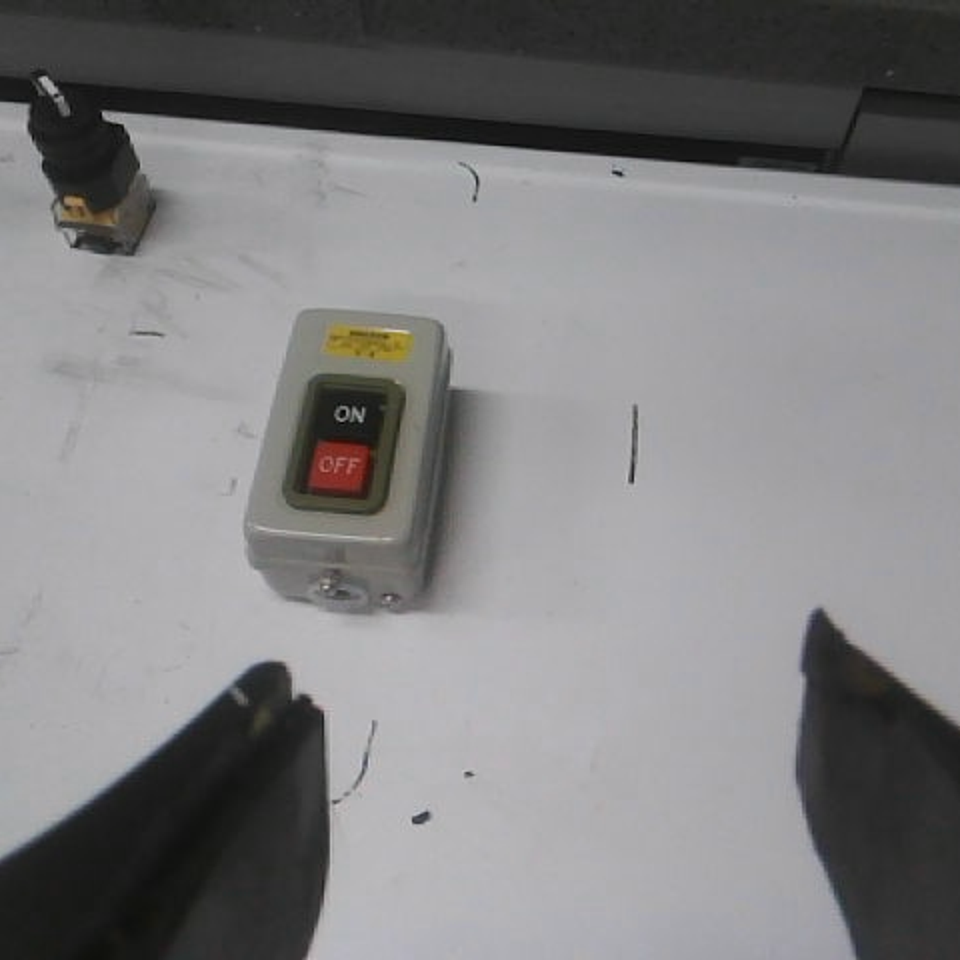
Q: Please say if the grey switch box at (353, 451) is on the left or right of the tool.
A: I'd say left.
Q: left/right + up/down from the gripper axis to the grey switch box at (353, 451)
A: Shift 65mm left and 41mm down.
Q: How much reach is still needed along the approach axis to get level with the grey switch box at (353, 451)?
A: Still 205mm.
